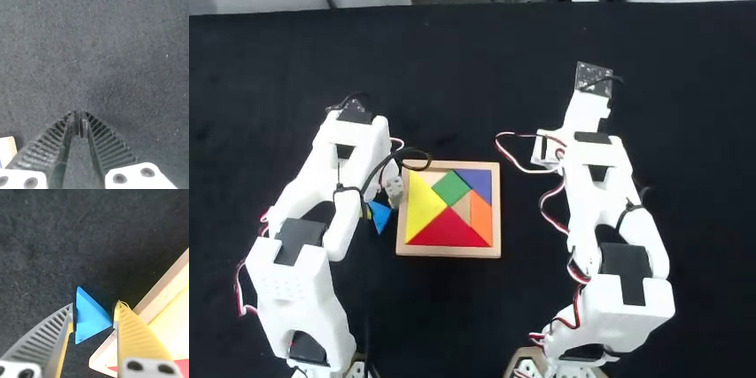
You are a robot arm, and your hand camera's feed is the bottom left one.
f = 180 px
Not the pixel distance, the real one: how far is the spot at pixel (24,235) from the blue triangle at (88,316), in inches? It comes to 2.3 in.
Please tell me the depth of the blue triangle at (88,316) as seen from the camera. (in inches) The depth is 4.3 in.
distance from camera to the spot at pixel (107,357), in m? The depth is 0.132 m.
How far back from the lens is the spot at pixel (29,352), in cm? Close to 8.2 cm.
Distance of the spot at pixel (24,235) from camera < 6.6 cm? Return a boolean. False
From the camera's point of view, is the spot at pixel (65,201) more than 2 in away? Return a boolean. True
